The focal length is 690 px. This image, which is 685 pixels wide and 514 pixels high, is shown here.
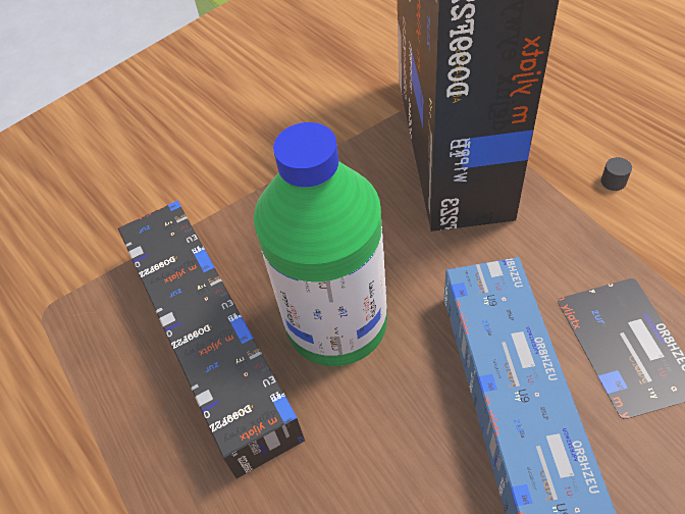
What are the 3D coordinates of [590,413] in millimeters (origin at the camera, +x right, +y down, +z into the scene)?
(145, 91, 411)

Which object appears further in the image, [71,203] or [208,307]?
[71,203]

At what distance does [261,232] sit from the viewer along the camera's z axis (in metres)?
0.36

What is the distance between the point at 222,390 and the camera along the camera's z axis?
0.40 metres

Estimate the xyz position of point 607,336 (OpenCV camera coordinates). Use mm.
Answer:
(164, 49, 438)

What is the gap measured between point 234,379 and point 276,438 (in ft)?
0.14

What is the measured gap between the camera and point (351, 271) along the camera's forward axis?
0.36 metres

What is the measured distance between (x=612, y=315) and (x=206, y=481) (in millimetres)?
271

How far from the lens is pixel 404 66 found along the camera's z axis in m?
0.53

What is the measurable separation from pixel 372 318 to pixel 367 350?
1.28 inches

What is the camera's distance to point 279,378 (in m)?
0.44

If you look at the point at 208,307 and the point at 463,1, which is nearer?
the point at 463,1

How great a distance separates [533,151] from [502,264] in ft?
0.46

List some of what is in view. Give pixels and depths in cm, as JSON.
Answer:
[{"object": "bottle", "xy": [323, 249], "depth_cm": 34.6}, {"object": "box", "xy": [211, 342], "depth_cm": 41.6}, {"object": "cap", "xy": [616, 173], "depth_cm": 49.2}, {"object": "card", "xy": [631, 349], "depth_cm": 43.2}]

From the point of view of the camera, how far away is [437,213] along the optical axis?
0.48 metres

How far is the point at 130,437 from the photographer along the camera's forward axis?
1.394 feet

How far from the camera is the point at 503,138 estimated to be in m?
0.43
